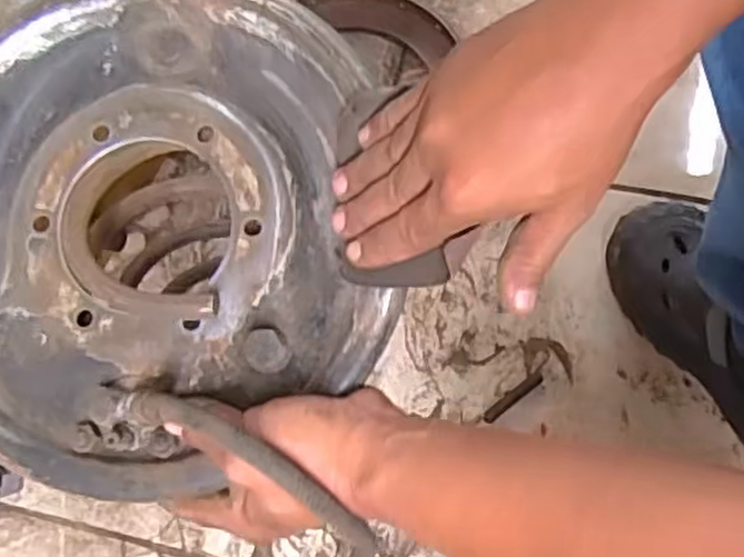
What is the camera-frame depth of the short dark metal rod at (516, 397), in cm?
66.1
